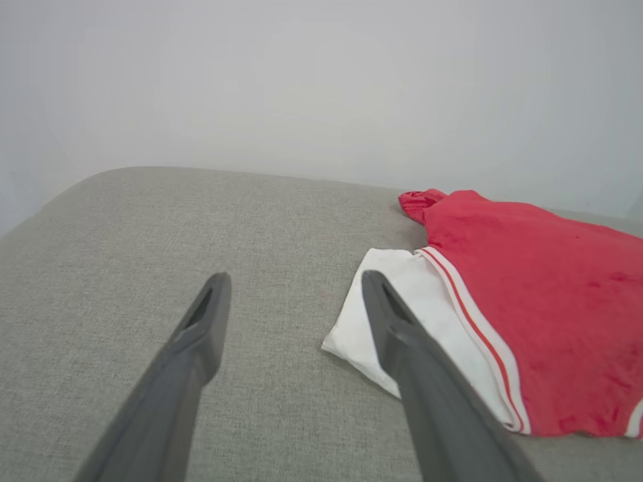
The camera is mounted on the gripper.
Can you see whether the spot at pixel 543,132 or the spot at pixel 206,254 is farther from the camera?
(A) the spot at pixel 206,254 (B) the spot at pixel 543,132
B
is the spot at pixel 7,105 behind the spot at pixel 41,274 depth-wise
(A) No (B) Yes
B
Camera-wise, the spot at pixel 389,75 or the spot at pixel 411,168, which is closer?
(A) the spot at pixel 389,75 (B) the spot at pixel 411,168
A
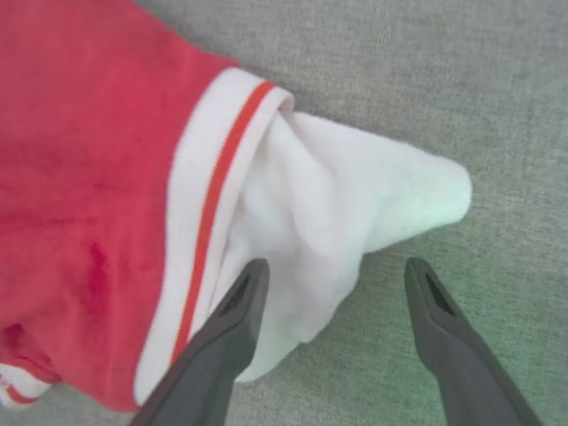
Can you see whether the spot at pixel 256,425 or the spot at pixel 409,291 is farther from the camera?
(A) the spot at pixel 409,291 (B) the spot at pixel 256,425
B
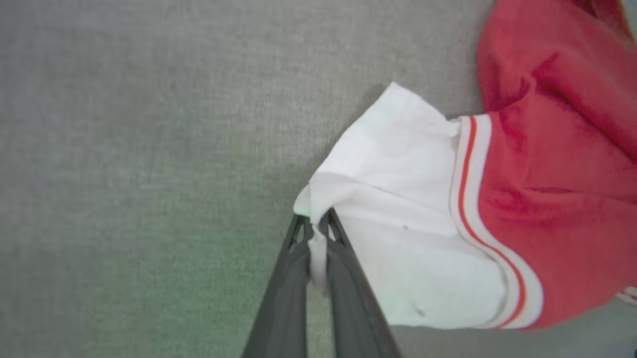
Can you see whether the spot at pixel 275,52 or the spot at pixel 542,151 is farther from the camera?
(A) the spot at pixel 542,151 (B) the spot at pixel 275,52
A
